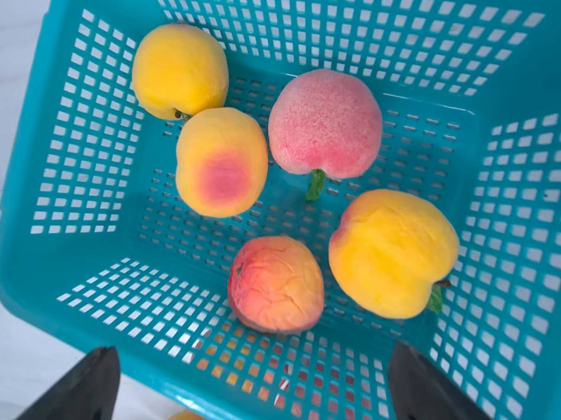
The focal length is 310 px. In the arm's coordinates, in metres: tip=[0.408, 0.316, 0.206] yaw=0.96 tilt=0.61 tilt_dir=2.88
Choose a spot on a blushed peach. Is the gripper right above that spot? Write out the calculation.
Blushed peach: pixel (277, 293)
Going straight down, the gripper lands at: (296, 287)
Offset right in the image ≈ -0.011 m
Offset up in the image ≈ -0.003 m
Image right, in the arm's axes = (cos(yaw), sin(yaw)) = (cos(0.96), sin(0.96)) = (0.574, 0.819)
Image up, in the arm's axes = (-sin(yaw), cos(yaw)) = (-0.819, 0.574)
Move = offset right · image right + offset up · image up = -0.011 · (0.574, 0.819) + (-0.003) · (-0.819, 0.574) = (-0.004, -0.011) m
Goal = tip + move = (0.408, 0.316) + (-0.004, -0.011) = (0.404, 0.305) m
Distance to move = √((-0.004)² + (-0.011)²) = 0.012 m
Lined up (within 0.02 m)? 0.012 < 0.02, so yes
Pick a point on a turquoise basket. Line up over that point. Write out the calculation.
Turquoise basket: pixel (522, 65)
Going straight down, the gripper lands at: (296, 287)
Offset right in the image ≈ 0.137 m
Offset up in the image ≈ 0.129 m
Image right, in the arm's axes = (cos(yaw), sin(yaw)) = (cos(0.96), sin(0.96)) = (0.574, 0.819)
Image up, in the arm's axes = (-sin(yaw), cos(yaw)) = (-0.819, 0.574)
Move = offset right · image right + offset up · image up = 0.137 · (0.574, 0.819) + 0.129 · (-0.819, 0.574) = (-0.027, 0.186) m
Goal = tip + move = (0.408, 0.316) + (-0.027, 0.186) = (0.381, 0.502) m
Distance to move = √((-0.027)² + 0.186²) = 0.188 m
Lined up before moving (within 0.02 m)? 0.188 ≥ 0.02, so no
